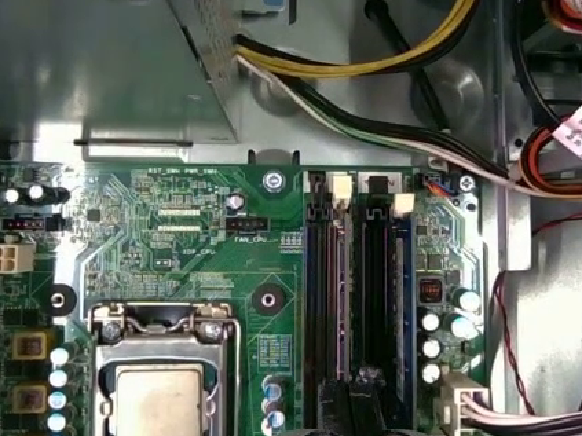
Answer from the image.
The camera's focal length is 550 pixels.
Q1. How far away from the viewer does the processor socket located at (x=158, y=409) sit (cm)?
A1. 19.4 centimetres

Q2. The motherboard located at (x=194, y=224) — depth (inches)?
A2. 7.9 inches

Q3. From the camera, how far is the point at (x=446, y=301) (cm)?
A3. 19.7 centimetres

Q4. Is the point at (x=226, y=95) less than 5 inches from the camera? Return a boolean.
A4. false

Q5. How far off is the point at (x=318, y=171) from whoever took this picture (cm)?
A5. 20.3 centimetres

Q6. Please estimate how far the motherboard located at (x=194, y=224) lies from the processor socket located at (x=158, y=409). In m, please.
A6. 0.065 metres

